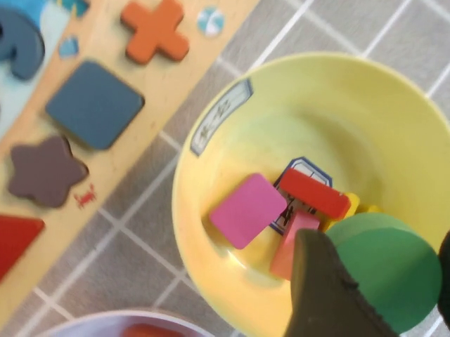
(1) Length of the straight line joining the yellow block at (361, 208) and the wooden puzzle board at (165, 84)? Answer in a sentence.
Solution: Going straight from the yellow block at (361, 208) to the wooden puzzle board at (165, 84) covers 11 cm.
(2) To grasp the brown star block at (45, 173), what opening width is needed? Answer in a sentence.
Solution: To grasp the brown star block at (45, 173), the gripper must open about 3 cm.
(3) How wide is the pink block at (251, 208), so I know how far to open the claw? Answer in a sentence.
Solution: To grasp the pink block at (251, 208), the gripper must open about 2 cm.
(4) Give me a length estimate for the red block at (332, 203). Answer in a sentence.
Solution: The physical length of the red block at (332, 203) comes to roughly 3 cm.
